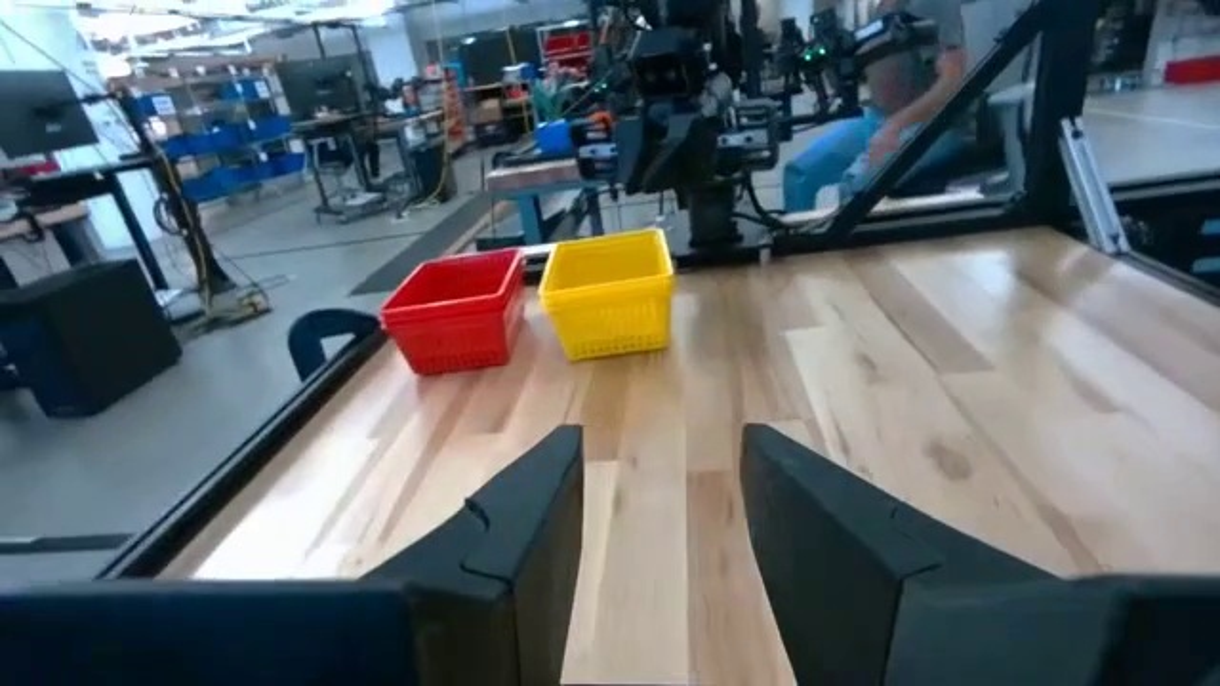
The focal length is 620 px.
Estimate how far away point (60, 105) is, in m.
3.257
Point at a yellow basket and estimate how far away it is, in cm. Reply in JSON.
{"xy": [624, 260], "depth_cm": 65.9}
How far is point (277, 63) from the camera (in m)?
4.276
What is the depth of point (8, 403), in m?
3.251
